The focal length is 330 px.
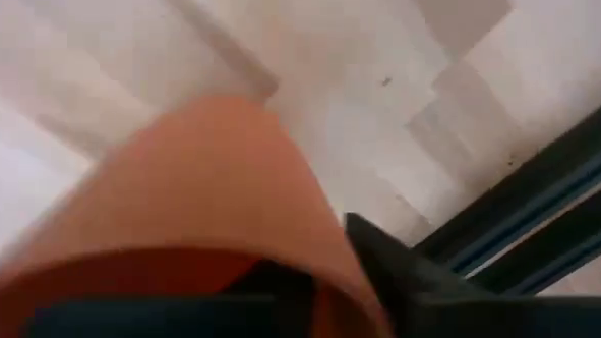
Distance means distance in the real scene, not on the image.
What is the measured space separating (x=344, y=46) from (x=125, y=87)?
8.9 centimetres

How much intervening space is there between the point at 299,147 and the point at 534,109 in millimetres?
117

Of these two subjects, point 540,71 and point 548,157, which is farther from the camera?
point 548,157

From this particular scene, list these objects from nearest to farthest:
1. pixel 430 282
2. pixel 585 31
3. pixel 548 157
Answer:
pixel 430 282
pixel 585 31
pixel 548 157

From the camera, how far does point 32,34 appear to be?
0.379ft

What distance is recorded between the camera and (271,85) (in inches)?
5.39

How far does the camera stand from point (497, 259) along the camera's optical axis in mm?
197

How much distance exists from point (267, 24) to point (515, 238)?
0.171 meters

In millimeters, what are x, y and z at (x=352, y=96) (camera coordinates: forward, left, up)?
(144, -23, 32)

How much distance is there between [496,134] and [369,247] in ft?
0.410

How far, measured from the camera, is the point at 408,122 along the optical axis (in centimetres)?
15.5

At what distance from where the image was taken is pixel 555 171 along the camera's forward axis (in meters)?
0.171

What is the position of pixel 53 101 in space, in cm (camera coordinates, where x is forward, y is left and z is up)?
(12.7, 9.7, 2.7)

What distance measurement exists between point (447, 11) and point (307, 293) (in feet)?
0.413

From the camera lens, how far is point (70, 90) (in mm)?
126

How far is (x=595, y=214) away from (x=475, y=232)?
6.8 centimetres

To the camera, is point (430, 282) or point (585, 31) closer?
point (430, 282)

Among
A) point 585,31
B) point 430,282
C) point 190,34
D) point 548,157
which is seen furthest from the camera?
point 548,157

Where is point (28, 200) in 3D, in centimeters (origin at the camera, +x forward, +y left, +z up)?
(14.6, 12.3, -1.4)

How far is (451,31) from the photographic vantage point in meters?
0.137

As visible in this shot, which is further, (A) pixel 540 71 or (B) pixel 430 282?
(A) pixel 540 71

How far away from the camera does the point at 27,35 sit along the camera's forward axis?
11.5 cm

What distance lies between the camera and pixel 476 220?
18.4 cm
